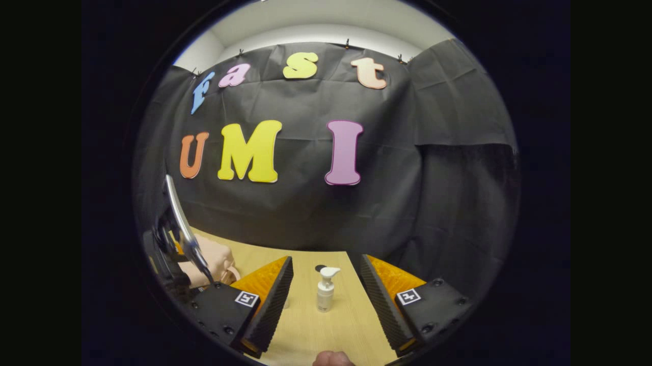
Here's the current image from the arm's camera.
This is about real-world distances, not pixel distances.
* **the spot at (287, 74) / the spot at (250, 236) distance:** 1.089 m
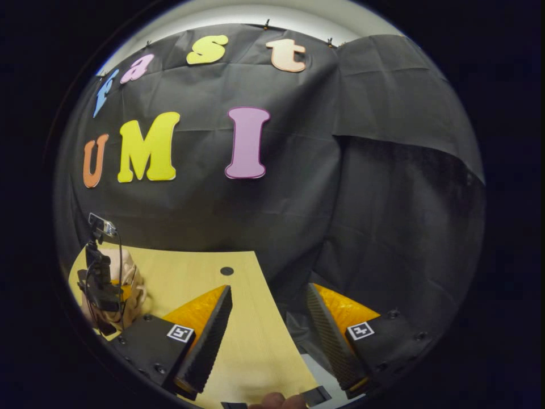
* **the spot at (247, 157) / the spot at (236, 144) distance:** 0.080 m
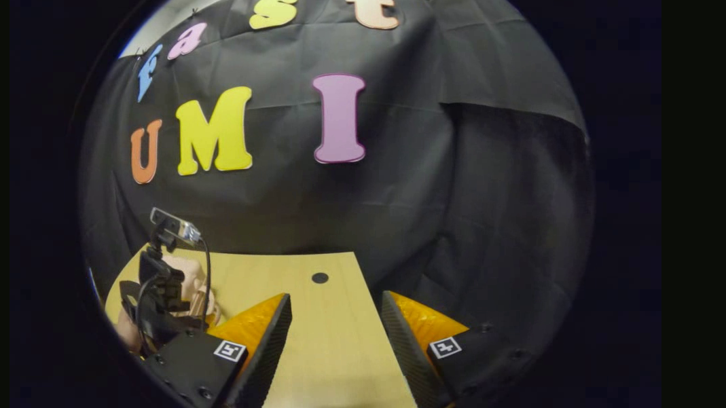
* **the spot at (521, 201) / the spot at (462, 125) distance:** 0.446 m
